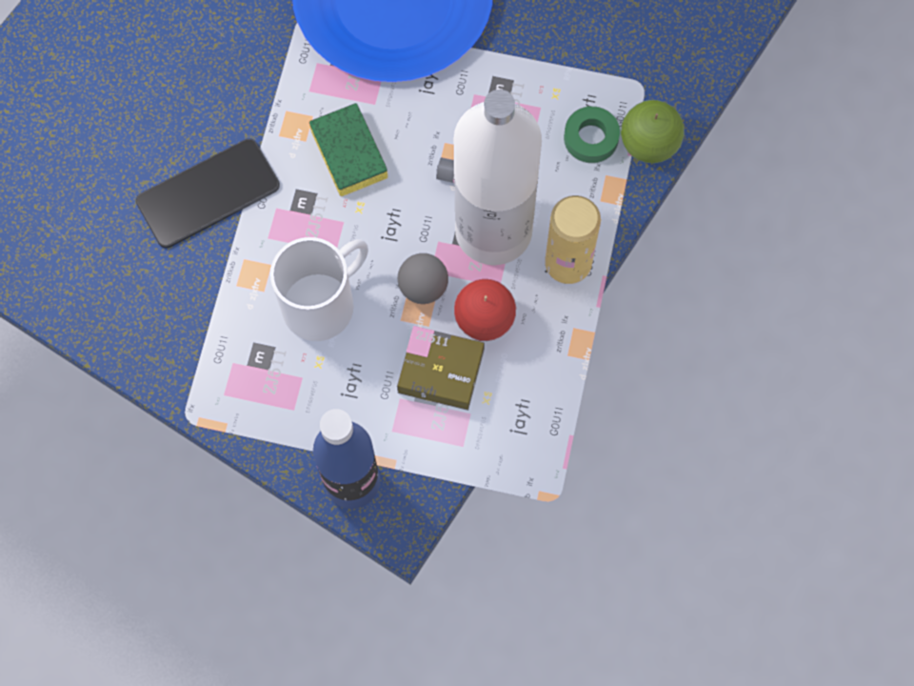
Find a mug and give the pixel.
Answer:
(314, 284)

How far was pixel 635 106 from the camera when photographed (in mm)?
1801

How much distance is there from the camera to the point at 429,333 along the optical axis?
173.9 cm

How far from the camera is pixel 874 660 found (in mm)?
2390

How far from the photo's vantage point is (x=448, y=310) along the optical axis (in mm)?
1778

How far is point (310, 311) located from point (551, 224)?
26.9cm

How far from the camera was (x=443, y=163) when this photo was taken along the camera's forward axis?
1806mm

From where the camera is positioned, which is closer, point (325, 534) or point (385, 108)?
point (385, 108)

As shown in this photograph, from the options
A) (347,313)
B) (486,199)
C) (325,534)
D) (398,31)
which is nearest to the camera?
(486,199)

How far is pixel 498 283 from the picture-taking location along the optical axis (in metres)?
1.733

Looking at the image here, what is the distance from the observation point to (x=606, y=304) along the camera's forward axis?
2571 mm

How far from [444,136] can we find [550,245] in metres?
0.221

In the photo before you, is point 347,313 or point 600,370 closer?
point 347,313

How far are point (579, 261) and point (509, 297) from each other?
0.278 ft

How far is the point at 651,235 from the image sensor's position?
8.555 feet

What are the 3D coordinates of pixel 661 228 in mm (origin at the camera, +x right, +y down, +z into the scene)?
(335, -188, 2612)

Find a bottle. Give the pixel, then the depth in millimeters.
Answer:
(346,460), 1553 millimeters

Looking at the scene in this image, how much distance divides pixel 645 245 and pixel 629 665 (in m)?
0.679

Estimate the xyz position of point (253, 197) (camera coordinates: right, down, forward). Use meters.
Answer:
(-0.231, -0.165, 1.813)
